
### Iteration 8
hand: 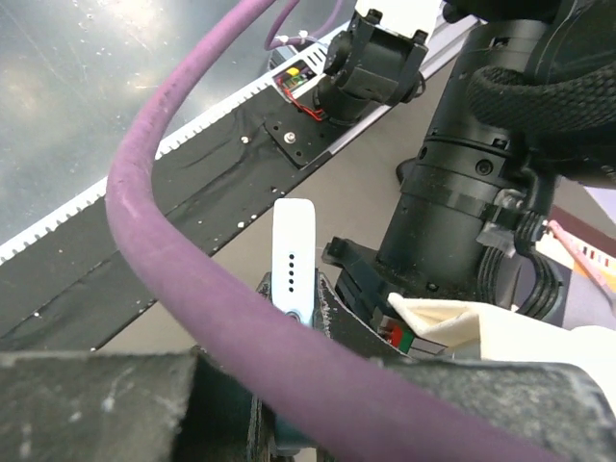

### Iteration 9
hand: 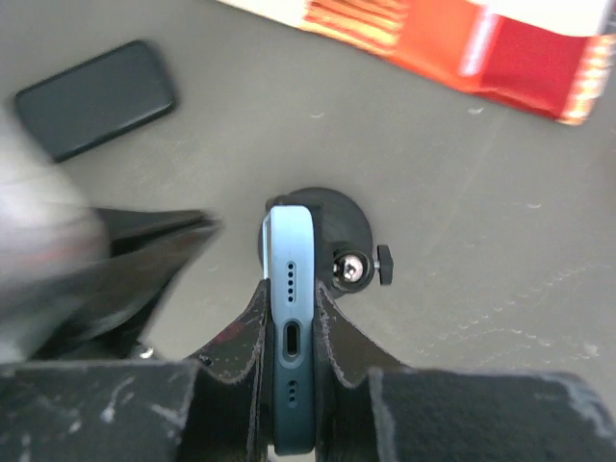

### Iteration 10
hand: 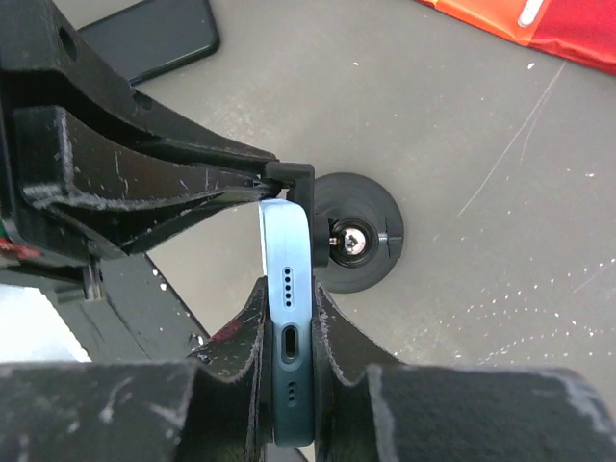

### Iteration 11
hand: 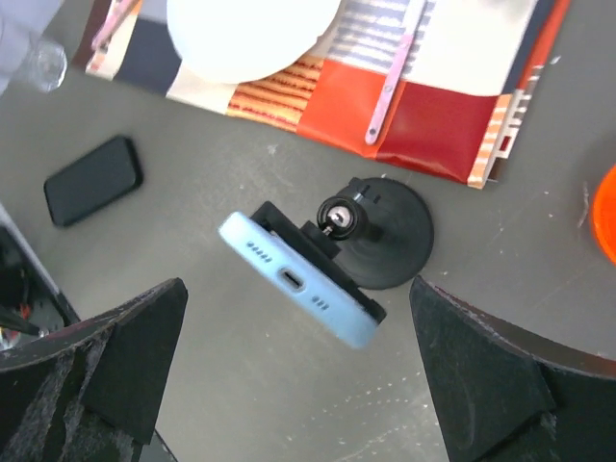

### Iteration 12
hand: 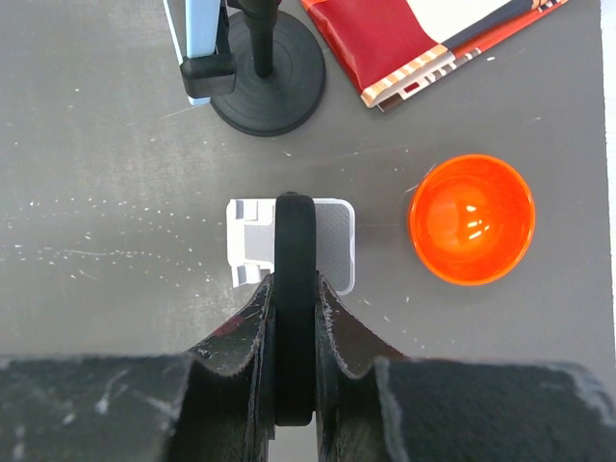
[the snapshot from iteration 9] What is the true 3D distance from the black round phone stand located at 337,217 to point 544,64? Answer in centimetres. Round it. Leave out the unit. 25
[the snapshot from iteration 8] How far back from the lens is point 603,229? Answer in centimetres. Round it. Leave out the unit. 57
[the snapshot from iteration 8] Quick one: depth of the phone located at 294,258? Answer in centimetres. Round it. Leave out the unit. 10
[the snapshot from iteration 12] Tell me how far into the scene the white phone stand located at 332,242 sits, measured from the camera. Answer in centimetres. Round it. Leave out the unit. 26
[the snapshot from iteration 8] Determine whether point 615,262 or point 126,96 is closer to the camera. point 126,96
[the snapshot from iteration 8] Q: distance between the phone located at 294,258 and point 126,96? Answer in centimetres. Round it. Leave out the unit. 39
